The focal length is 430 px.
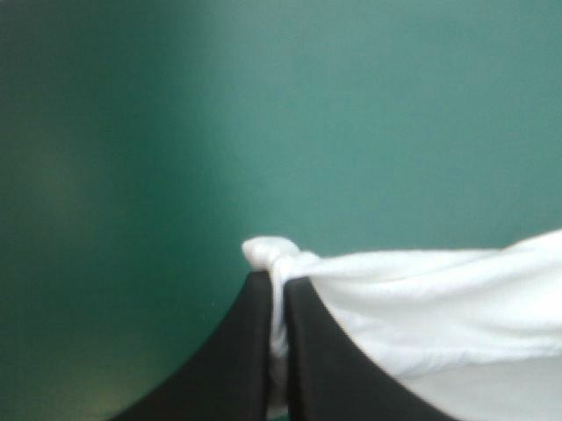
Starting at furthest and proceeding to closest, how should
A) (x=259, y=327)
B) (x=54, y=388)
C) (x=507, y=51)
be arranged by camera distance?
(x=507, y=51) > (x=54, y=388) > (x=259, y=327)

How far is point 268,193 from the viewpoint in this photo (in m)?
0.428

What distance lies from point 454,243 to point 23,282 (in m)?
0.400

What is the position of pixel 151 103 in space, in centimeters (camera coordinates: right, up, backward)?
(-13.5, 9.1, -46.7)

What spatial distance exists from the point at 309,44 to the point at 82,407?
0.416 m

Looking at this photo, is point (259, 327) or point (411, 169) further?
point (411, 169)

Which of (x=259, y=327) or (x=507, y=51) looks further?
(x=507, y=51)

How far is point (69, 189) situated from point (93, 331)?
0.142 metres

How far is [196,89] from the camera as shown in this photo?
471 mm

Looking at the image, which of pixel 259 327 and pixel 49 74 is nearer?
pixel 259 327

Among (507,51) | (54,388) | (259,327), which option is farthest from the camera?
(507,51)

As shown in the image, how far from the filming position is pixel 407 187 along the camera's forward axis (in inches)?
16.71

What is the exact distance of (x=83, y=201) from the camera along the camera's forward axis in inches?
16.99

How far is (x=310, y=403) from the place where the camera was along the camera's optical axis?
2.43 inches

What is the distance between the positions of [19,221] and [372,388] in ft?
1.465

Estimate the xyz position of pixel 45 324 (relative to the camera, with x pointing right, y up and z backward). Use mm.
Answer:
(-207, -122, -391)

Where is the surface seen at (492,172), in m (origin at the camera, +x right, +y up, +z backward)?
(0.209, 0.016, -0.427)

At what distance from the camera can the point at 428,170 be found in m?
0.430

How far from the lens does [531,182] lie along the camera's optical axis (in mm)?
422

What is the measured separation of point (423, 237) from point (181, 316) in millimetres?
233

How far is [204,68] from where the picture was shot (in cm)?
48.0

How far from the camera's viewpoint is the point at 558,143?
1.424ft

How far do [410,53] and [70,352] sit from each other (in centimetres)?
44.6
